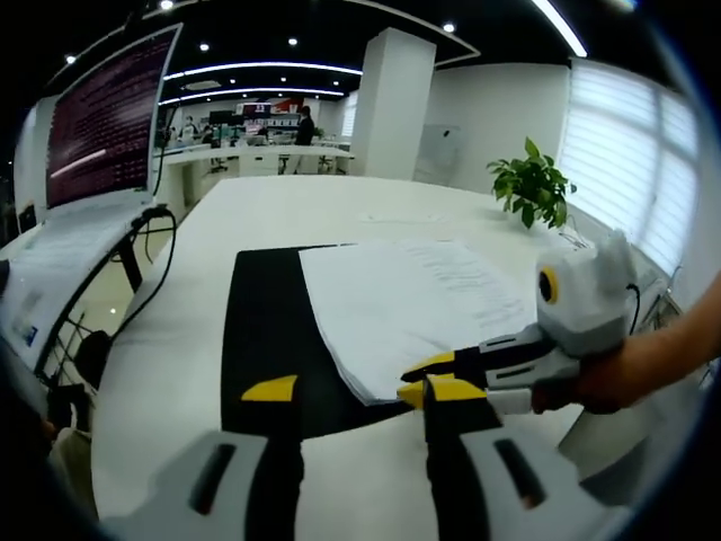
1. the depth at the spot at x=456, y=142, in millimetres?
Depth: 2812 millimetres.
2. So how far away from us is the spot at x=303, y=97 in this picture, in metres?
Its depth is about 5.594 metres.
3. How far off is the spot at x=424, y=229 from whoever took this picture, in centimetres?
About 57.9 centimetres.
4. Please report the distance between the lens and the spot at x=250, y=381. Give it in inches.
Somewhere near 7.3 inches.
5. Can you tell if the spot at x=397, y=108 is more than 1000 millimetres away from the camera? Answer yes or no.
Yes
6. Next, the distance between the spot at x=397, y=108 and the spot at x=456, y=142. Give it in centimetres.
I'd say 101.2 centimetres.
